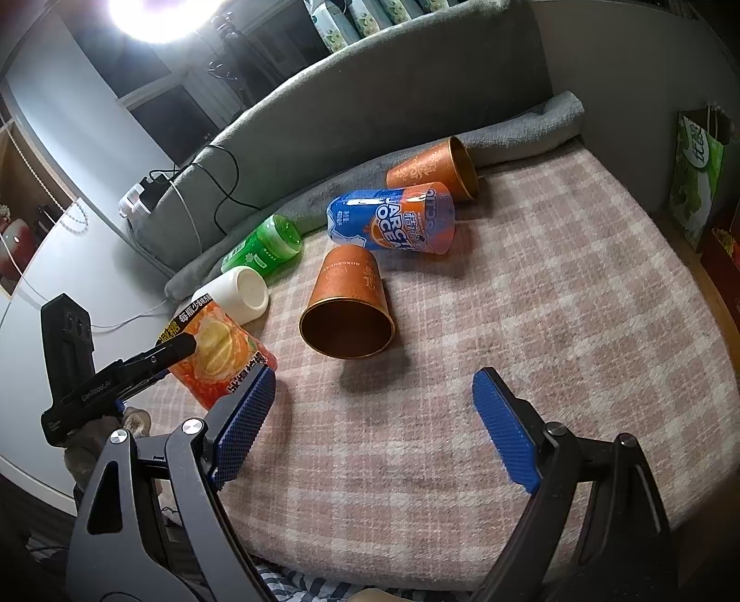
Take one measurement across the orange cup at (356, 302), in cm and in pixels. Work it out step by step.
Physical size: about 9.2 cm
Edges: (334, 357), (375, 259)
Size in the image = sqrt((375 - 334)^2 + (357 - 259)^2) = 106 px
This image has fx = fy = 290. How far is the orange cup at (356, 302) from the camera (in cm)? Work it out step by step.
Distance = focal length * physical size / size in the image = 290 * 9.2 / 106 = 25.2 cm
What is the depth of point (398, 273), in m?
0.27
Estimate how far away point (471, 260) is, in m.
0.24
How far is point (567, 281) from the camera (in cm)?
17.8
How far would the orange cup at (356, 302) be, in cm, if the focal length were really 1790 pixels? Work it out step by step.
Distance = focal length * physical size / size in the image = 1790 * 9.2 / 106 = 155.4 cm
